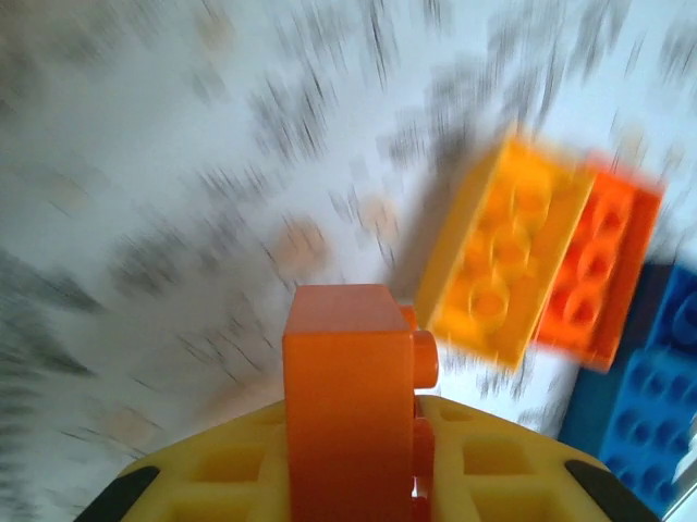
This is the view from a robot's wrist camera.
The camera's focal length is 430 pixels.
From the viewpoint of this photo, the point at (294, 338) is 6.1 centimetres away.
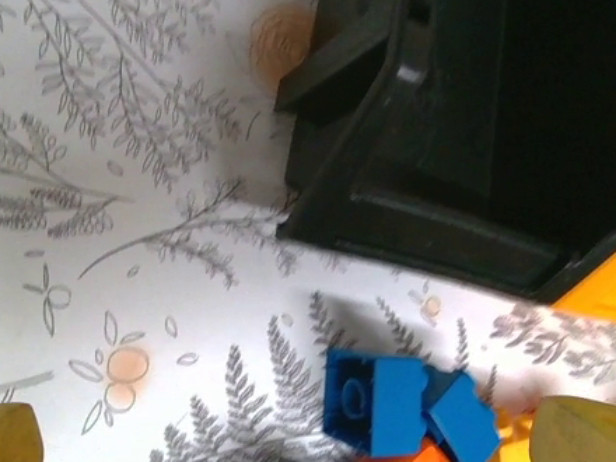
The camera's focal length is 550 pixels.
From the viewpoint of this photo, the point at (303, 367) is 20.0 centimetres away.
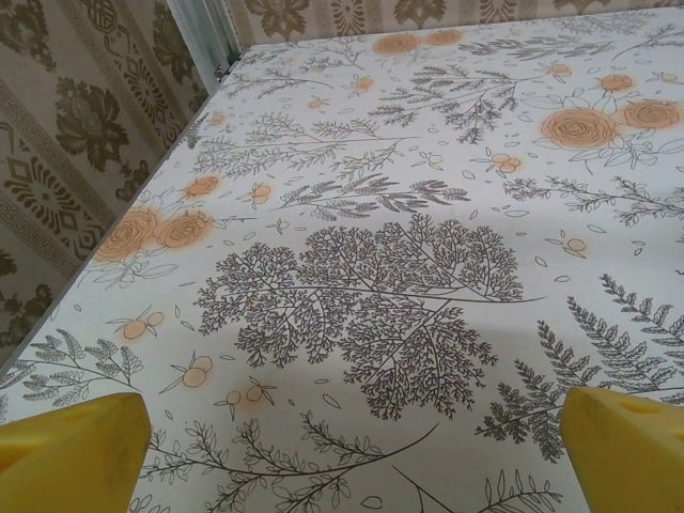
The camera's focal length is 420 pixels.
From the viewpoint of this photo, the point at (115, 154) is 35.0 centimetres away.
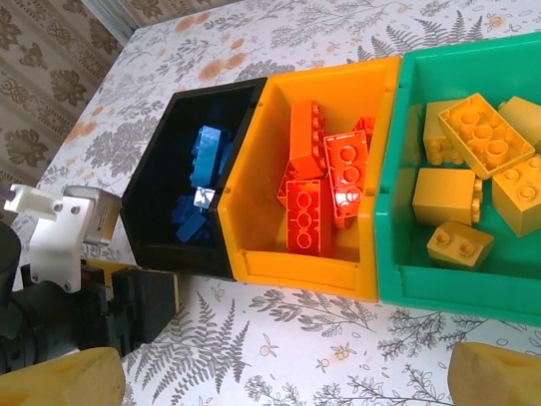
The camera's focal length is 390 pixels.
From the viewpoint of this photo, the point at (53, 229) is 28.5 centimetres away.
